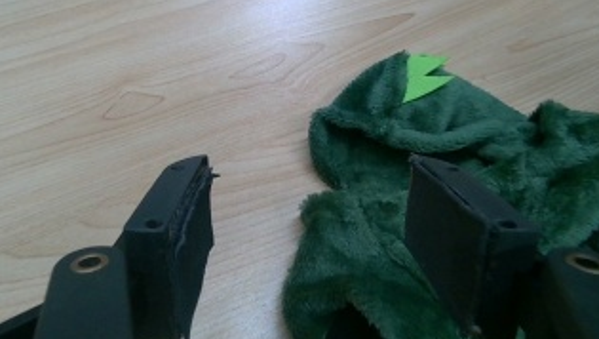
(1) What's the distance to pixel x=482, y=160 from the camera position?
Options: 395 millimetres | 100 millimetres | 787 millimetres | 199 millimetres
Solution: 199 millimetres
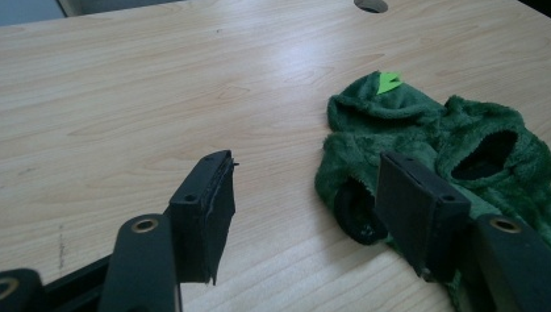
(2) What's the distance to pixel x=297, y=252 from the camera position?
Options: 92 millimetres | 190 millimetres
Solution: 190 millimetres
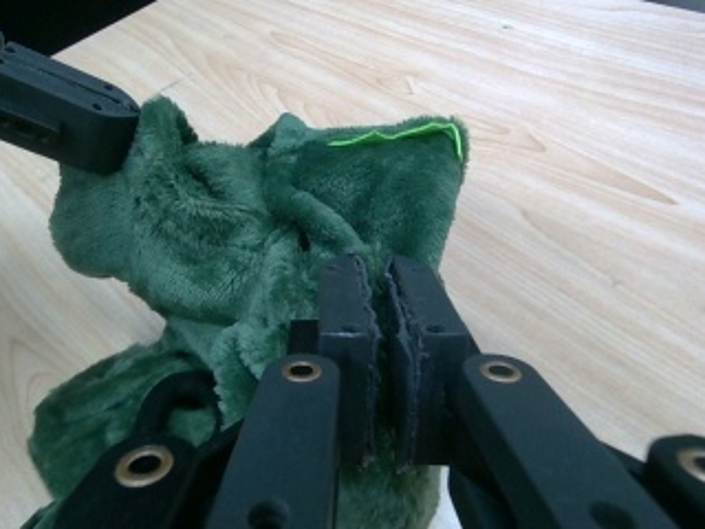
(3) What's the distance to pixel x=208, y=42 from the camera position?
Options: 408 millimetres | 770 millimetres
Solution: 408 millimetres
